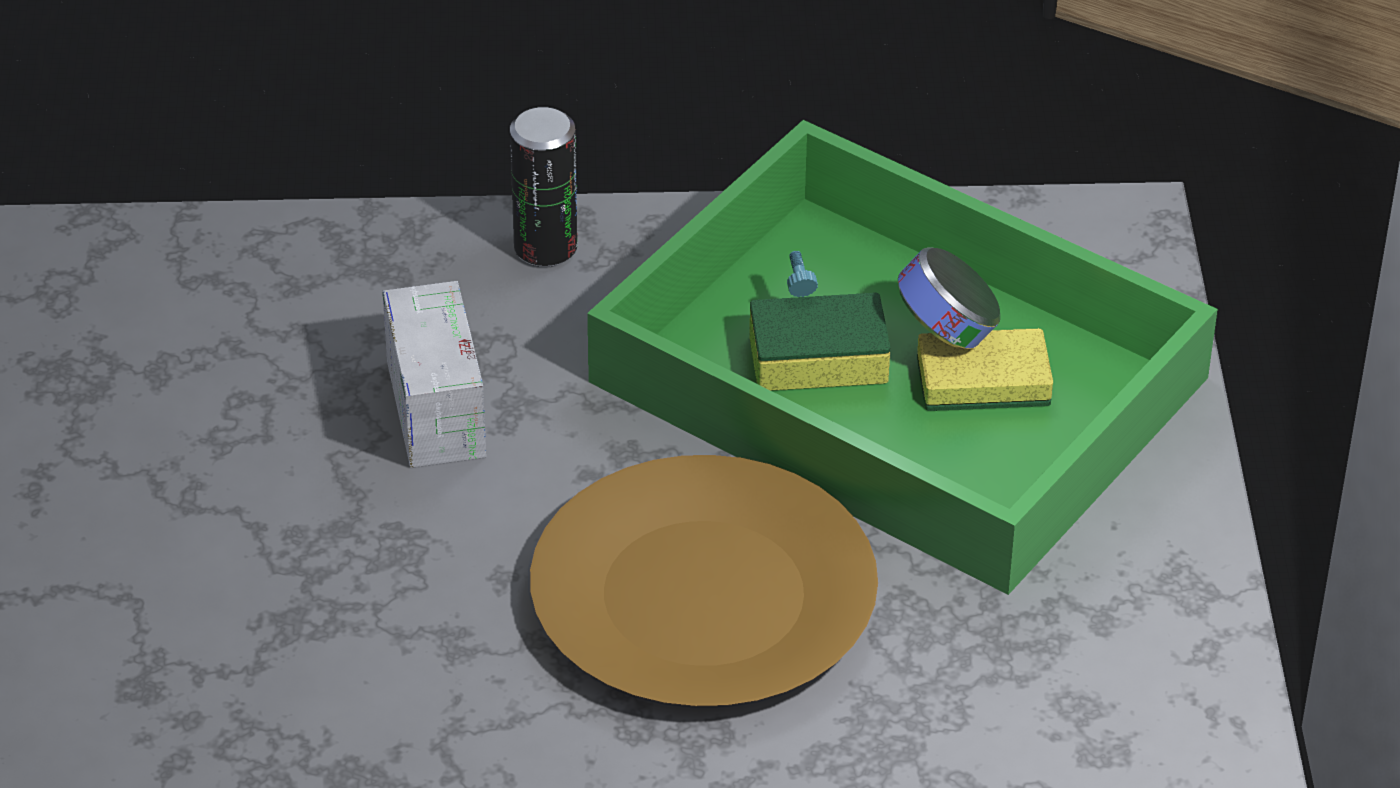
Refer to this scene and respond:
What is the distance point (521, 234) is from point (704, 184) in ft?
4.015

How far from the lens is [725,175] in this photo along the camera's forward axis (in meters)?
4.363

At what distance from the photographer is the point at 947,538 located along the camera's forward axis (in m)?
2.896

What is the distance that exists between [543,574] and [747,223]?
421mm

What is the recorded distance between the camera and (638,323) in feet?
10.043

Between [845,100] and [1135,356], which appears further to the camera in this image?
[845,100]

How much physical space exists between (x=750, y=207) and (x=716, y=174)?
122.5cm

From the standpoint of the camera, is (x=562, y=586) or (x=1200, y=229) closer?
(x=562, y=586)

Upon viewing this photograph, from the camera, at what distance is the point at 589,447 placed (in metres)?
3.004

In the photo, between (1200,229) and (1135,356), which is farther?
(1200,229)

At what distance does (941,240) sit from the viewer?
314.8 centimetres

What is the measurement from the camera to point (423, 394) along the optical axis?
2.935 m

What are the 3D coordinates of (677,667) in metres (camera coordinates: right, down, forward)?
(-0.017, 0.203, 2.826)

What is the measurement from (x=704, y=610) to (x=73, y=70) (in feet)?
6.127

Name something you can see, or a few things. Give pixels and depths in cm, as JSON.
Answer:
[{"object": "sponge", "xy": [986, 372], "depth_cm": 302.8}, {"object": "box", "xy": [434, 374], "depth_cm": 294.9}]

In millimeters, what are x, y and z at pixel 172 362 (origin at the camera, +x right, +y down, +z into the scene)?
(-426, -25, 3073)

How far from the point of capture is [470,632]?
2858 millimetres

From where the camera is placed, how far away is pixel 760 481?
2.954 meters
